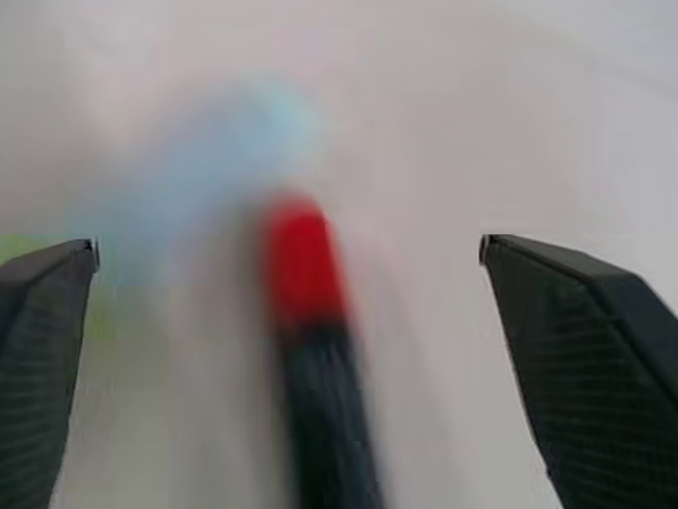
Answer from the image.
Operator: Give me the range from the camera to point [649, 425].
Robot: ~2.6 inches
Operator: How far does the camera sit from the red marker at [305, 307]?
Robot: ~5.9 inches
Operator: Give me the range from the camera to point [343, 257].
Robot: ~6.5 inches
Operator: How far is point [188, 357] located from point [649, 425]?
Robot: ~3.9 inches
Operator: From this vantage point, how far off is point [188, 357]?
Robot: ~5.7 inches
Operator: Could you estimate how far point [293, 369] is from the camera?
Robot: ~5.7 inches
